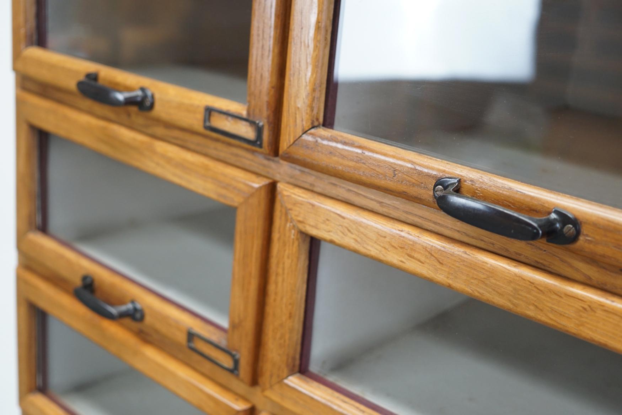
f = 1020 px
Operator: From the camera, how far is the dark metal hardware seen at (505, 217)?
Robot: Close to 0.618 m.
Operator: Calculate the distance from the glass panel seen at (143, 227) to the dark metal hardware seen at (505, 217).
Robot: Somewhere around 0.373 m.
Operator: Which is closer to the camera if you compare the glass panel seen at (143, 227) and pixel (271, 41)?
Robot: Pixel (271, 41) is closer to the camera.
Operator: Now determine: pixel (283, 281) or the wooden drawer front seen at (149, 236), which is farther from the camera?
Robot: the wooden drawer front seen at (149, 236)
